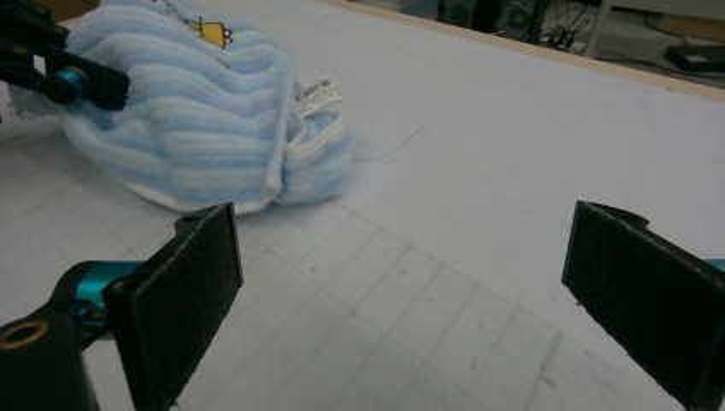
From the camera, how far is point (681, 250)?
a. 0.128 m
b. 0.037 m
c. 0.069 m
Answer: c. 0.069 m
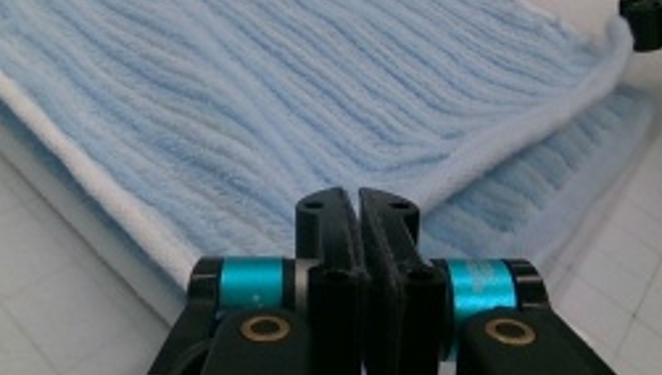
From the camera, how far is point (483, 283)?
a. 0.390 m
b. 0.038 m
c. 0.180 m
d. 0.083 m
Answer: d. 0.083 m
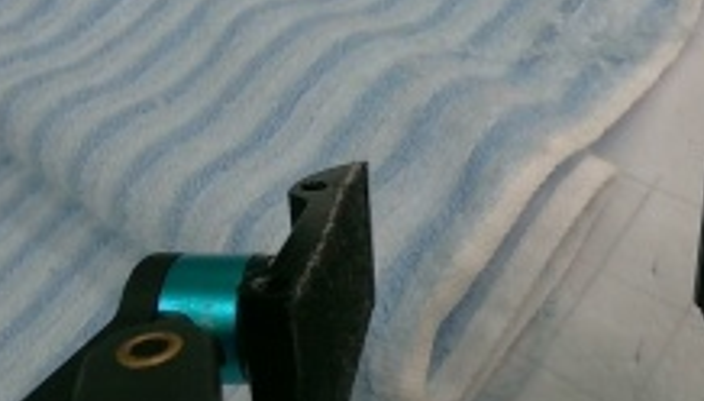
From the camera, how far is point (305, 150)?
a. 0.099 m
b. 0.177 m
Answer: b. 0.177 m
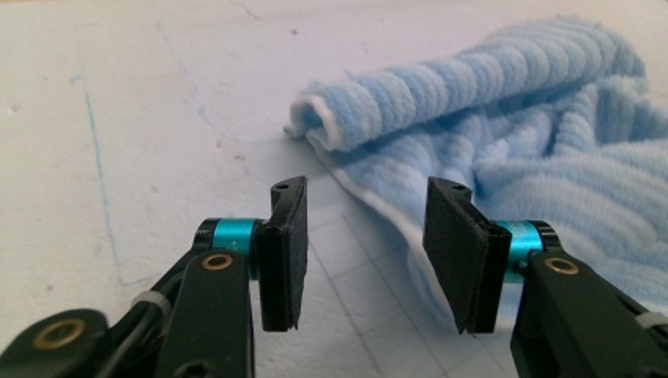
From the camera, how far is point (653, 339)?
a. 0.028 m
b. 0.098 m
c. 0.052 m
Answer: c. 0.052 m
